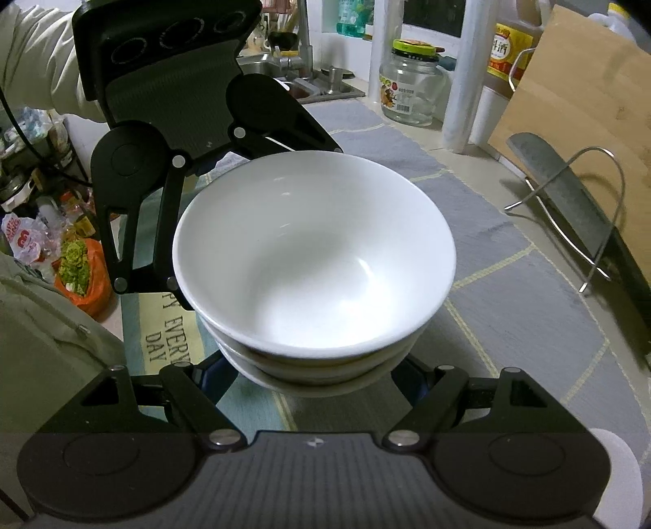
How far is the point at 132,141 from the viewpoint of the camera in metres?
0.121

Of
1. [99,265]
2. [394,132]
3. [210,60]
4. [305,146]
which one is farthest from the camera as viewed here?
[99,265]

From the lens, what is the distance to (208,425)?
0.060 m

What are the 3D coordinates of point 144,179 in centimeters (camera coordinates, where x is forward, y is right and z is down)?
(12.6, -8.3, -4.8)

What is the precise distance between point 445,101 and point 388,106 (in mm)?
111

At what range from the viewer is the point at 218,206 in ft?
0.405

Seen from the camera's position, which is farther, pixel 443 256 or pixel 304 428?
pixel 304 428

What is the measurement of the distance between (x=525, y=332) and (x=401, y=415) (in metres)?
0.140

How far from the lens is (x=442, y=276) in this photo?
10.1cm

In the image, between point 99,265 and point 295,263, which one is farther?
point 99,265

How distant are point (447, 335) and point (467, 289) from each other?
56mm

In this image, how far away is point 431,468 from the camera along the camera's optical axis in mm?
44

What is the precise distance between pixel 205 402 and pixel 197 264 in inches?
2.27

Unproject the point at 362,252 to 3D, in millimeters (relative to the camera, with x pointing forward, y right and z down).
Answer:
(148, 23, -13)

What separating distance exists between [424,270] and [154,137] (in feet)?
0.471

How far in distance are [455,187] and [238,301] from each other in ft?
1.063

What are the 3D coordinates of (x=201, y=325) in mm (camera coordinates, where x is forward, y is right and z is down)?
(228, -90, 37)

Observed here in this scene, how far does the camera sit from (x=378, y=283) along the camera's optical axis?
5.50 inches

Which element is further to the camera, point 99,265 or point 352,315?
point 99,265

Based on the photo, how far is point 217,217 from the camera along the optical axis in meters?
0.123

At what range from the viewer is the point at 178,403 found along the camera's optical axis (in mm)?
69

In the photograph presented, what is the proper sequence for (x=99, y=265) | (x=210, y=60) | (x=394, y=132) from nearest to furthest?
(x=210, y=60) < (x=394, y=132) < (x=99, y=265)

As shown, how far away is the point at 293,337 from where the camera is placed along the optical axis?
129 millimetres
